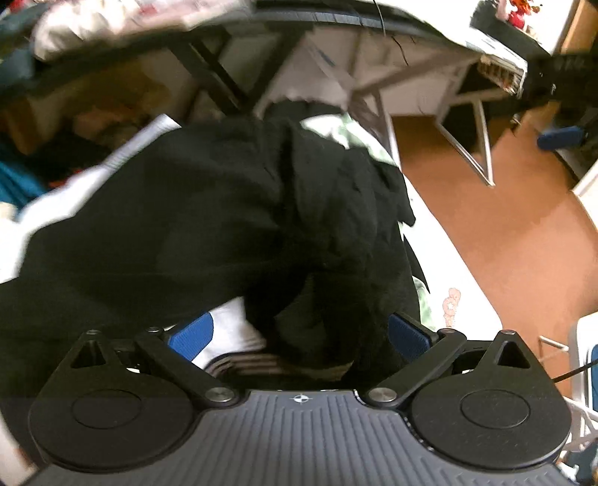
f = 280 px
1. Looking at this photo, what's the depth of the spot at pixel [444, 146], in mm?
1507
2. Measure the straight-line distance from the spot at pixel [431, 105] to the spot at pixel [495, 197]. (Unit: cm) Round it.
66
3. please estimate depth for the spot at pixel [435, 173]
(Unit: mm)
1374
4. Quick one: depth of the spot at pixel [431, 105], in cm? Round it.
138
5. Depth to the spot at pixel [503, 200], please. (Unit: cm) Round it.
137
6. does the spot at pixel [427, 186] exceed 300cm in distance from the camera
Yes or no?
no
